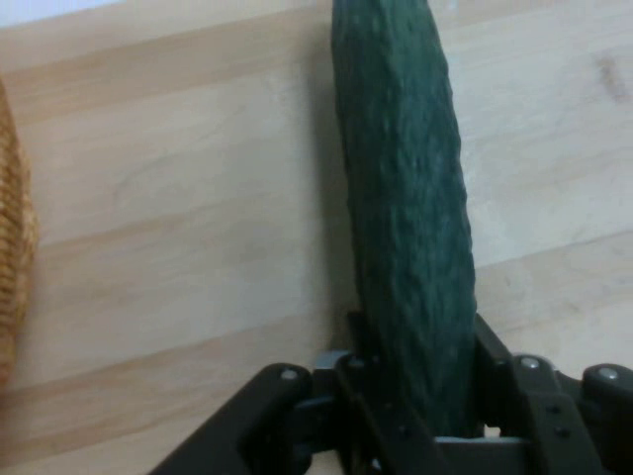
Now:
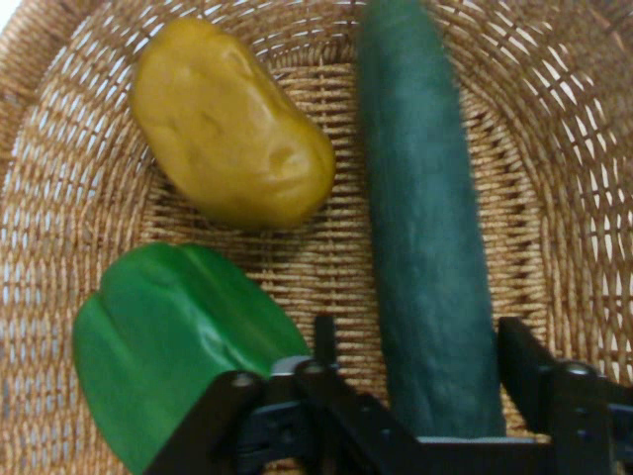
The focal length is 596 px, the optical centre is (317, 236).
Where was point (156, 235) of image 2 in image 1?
out of view
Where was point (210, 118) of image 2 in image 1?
out of view
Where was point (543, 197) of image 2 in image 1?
out of view
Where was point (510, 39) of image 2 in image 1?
out of view
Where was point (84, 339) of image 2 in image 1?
out of view
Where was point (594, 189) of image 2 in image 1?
out of view
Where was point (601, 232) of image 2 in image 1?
out of view
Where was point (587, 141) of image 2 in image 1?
out of view
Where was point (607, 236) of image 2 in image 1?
out of view
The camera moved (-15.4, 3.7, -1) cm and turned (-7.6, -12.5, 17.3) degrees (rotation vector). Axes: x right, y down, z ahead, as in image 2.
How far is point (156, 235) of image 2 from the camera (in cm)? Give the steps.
In image 1: out of view, so can't triangulate
Estimated depth ≈ 27.5 cm
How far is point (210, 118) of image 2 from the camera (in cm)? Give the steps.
In image 1: out of view, so can't triangulate
Estimated depth ≈ 21.6 cm
